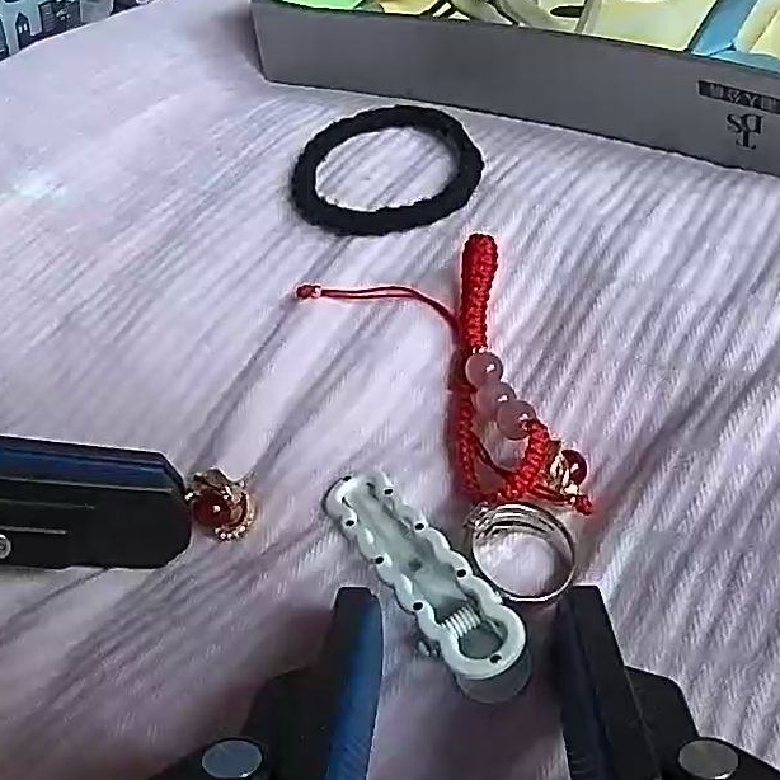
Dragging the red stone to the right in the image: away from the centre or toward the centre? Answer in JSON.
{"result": "toward the centre"}
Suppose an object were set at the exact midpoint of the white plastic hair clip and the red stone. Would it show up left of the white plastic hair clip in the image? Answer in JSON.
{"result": "yes"}
